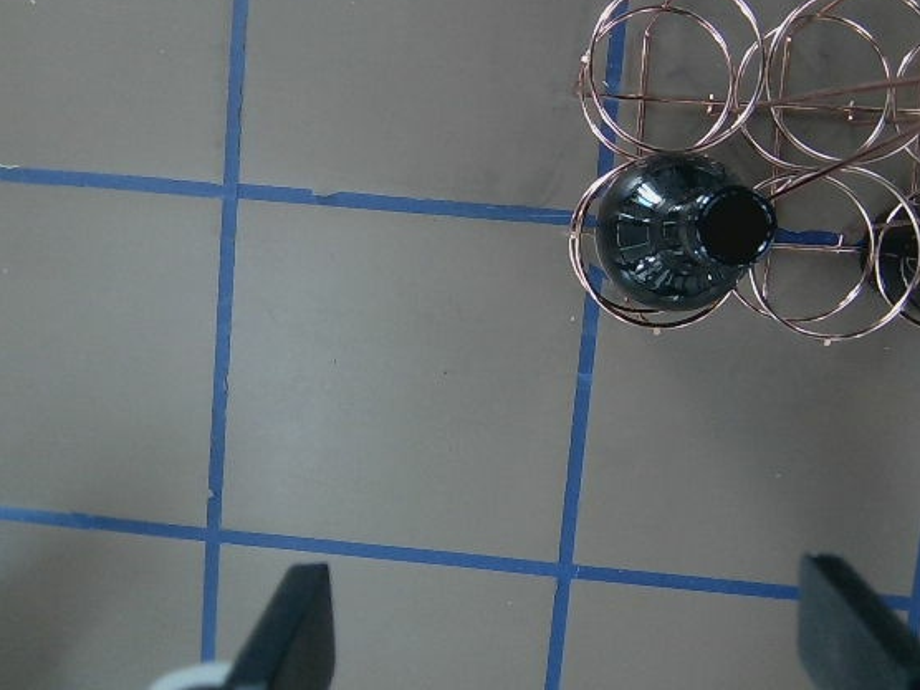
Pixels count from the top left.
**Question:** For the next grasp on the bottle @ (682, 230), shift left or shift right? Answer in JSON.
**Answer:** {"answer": "right"}

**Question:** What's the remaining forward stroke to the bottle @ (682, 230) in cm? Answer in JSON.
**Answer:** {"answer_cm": 11}

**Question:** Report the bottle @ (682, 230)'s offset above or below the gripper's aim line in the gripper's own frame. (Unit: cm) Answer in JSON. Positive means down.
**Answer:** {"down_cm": -7}

